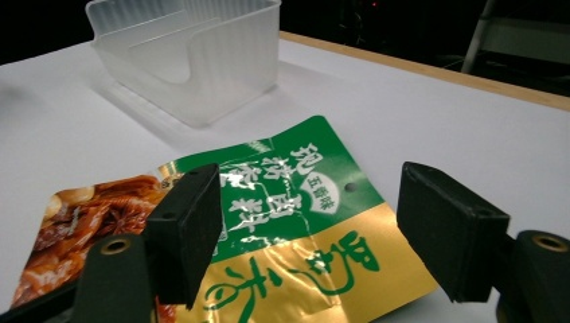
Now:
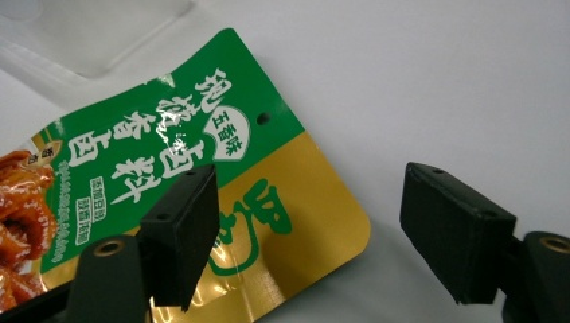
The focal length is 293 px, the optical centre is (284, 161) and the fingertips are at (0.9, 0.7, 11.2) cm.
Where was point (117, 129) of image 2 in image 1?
[232, 174]
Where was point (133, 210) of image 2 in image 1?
[249, 238]
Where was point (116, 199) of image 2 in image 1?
[233, 227]
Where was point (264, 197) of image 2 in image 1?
[356, 243]
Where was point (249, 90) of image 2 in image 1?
[336, 164]
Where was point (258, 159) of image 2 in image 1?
[349, 216]
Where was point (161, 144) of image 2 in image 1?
[267, 192]
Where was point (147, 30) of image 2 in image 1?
[243, 99]
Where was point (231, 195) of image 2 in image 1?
[328, 238]
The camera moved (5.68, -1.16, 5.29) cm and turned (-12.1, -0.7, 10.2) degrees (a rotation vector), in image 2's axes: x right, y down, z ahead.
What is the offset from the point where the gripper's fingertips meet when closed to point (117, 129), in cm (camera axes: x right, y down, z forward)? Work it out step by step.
Same point in image 1: (232, 174)
Lens distortion: small
With the camera's turn undone = (232, 174) rotated by (12.1, 0.7, -10.2) degrees = (233, 121)
Disparity in x = 233 - 117 = 116 px
Pixels from centre = 233 - 284 = -51 px
Depth = (focal length × move right - pixels from centre × move ahead) / disparity = (293 × 5.68 - (-51) × 5.29) / 116 = (1664.24 - (-269.79)) / 116 = 1934.03 / 116 = 16.7 cm
Right of the camera = (x - centre x) × depth / focal length = (117 - 284) × 16.7 / 293 = -9.5 cm
Down from the camera = (y - centre y) × depth / focal length = (129 - 161) × 16.7 / 293 = -1.8 cm
From the fingertips = (right, down, depth) - fingertips = (-9.5, -1.8, 16.7) - (0.9, 0.7, 11.2) = (-10.4, -2.5, 5.5) cm
Is that point where the fingertips would close? no
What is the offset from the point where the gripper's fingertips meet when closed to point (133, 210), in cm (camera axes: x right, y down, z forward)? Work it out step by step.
Same point in image 1: (249, 238)
Lens distortion: small
With the camera's turn undone = (249, 238) rotated by (12.1, 0.7, -10.2) degrees = (262, 179)
Disparity in x = 262 - 133 = 129 px
Pixels from centre = 262 - 284 = -22 px
Depth = (focal length × move right - pixels from centre × move ahead) / disparity = (293 × 5.68 - (-22) × 5.29) / 129 = (1664.24 - (-116.38)) / 129 = 1780.62 / 129 = 13.8 cm
Right of the camera = (x - centre x) × depth / focal length = (133 - 284) × 13.8 / 293 = -7.1 cm
Down from the camera = (y - centre y) × depth / focal length = (210 - 161) × 13.8 / 293 = 2.3 cm
From the fingertips = (right, down, depth) - fingertips = (-7.1, 2.3, 13.8) - (0.9, 0.7, 11.2) = (-8.0, 1.6, 2.6) cm
Is that point where the fingertips would close? no
